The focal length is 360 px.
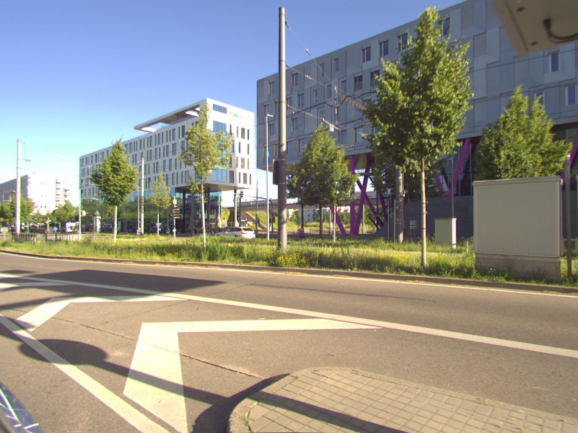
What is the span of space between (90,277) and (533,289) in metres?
10.8

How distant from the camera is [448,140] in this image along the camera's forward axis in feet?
32.0

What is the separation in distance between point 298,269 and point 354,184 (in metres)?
14.6

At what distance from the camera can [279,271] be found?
10.2 metres

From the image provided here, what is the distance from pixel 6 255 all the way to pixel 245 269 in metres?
17.0

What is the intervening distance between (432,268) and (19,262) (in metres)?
16.7

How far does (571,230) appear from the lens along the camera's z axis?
25.1 feet

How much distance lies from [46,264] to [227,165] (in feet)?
27.9

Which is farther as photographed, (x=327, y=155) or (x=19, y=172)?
(x=327, y=155)

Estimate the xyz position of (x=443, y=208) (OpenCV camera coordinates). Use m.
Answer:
(19.12, -0.94, 44.61)

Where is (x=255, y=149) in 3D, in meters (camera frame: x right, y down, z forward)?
(-6.13, -12.17, 66.72)

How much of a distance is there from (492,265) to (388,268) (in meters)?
2.31

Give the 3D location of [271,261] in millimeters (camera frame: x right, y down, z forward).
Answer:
(-559, 1387, 11496)

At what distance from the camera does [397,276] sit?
8549 millimetres

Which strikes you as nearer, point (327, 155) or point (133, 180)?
point (133, 180)

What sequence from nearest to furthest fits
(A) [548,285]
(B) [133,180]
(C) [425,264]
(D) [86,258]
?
(A) [548,285]
(C) [425,264]
(D) [86,258]
(B) [133,180]

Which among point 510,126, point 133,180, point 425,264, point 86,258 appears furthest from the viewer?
point 133,180

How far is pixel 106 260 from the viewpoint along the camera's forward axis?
1418 cm

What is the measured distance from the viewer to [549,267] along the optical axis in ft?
25.1

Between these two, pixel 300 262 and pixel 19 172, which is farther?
pixel 19 172

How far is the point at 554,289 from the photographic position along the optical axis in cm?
693

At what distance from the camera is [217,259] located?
12.6 m

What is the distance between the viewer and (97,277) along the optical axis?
10183 mm
